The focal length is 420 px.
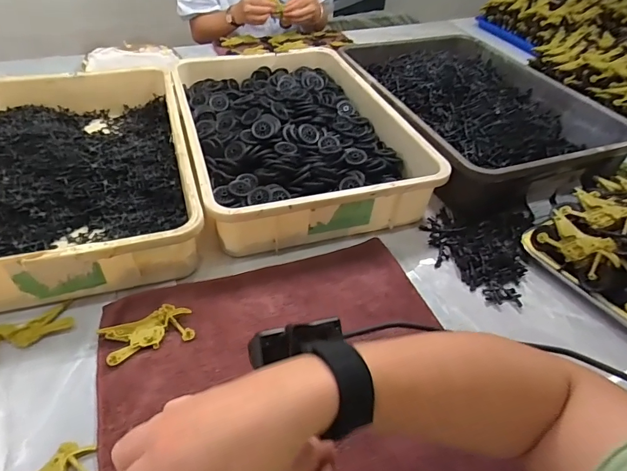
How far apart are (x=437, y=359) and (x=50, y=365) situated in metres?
0.42

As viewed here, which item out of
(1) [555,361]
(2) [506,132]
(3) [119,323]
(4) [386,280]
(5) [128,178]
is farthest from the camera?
(2) [506,132]

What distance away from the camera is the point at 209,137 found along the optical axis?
0.69 metres

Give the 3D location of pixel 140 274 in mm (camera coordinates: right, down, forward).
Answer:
(-224, 50, 529)

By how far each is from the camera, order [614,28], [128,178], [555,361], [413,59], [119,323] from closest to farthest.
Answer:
[555,361] → [119,323] → [128,178] → [413,59] → [614,28]

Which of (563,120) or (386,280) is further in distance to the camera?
(563,120)

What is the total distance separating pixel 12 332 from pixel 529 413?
52.7 cm

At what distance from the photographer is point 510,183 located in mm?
658

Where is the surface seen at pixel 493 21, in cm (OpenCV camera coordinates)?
(53.1, -63.6, 128.5)

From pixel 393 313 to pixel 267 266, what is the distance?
18.7 cm

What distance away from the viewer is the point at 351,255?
2.021ft

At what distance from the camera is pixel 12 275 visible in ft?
1.52

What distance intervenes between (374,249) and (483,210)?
19.1 centimetres

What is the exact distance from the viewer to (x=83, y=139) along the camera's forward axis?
659 millimetres

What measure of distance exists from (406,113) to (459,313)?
35.4 centimetres

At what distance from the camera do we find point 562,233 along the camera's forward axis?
599 millimetres

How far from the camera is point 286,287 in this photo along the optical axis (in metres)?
0.58

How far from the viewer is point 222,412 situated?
0.23 meters

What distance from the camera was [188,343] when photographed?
483 millimetres

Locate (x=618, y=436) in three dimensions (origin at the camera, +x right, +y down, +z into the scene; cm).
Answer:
(19.2, 12.6, 27.8)

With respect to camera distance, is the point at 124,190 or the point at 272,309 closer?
the point at 272,309

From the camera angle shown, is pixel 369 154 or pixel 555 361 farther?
pixel 369 154

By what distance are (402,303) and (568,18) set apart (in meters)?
1.07
